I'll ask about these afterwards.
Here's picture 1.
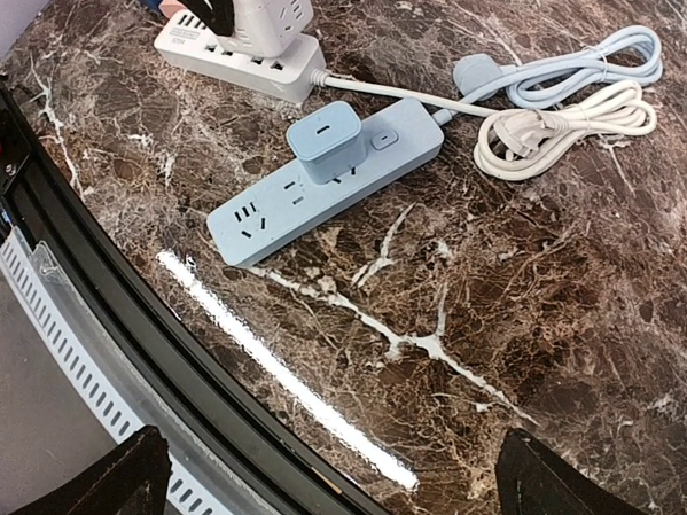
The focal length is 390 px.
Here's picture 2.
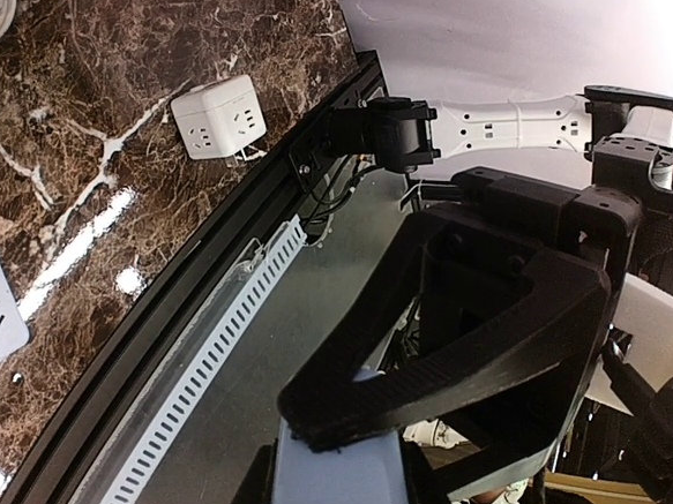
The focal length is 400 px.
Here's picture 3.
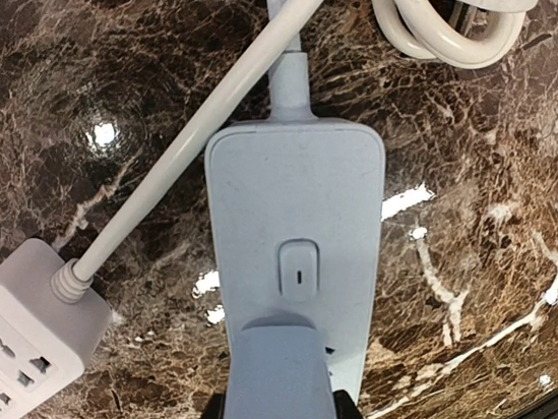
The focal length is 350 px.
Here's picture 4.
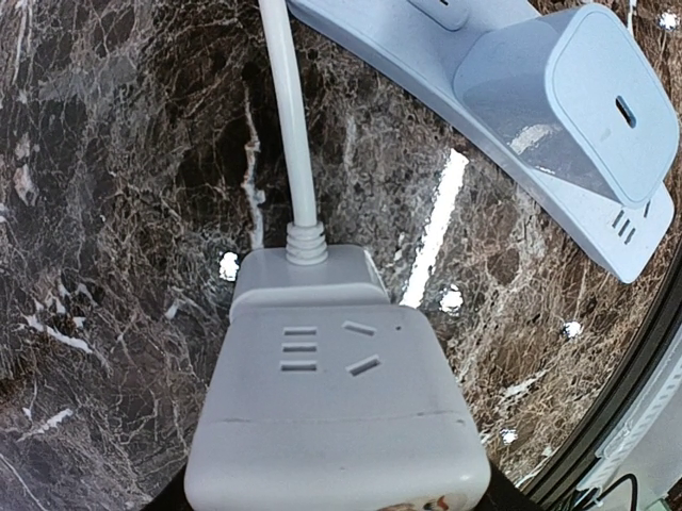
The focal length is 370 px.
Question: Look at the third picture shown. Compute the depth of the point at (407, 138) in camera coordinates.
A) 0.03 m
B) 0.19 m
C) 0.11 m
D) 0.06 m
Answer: C

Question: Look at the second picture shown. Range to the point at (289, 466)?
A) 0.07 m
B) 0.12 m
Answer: A

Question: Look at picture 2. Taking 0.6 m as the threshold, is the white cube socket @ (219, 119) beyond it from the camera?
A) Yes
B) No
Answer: B

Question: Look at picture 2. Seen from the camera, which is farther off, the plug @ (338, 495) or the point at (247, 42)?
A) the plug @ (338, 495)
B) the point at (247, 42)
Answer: B

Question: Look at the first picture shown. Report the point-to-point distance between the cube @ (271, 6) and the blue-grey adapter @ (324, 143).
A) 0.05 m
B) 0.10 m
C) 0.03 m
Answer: B

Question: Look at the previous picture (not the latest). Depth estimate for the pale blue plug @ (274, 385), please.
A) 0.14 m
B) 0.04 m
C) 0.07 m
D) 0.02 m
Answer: C

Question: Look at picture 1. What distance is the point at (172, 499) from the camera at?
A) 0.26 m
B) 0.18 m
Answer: A

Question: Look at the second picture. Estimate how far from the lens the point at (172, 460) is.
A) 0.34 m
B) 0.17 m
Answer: A

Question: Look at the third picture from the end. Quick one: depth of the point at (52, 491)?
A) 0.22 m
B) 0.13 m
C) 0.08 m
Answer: A

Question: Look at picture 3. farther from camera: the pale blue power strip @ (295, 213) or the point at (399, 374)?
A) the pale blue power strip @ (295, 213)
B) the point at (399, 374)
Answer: B

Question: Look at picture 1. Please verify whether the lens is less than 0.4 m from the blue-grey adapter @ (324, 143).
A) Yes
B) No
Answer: A

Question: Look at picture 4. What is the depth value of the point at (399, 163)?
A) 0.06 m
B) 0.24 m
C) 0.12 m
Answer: C

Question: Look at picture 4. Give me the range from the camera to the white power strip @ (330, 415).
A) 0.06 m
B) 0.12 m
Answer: A

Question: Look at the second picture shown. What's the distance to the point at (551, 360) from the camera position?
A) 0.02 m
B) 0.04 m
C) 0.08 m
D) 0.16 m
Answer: C

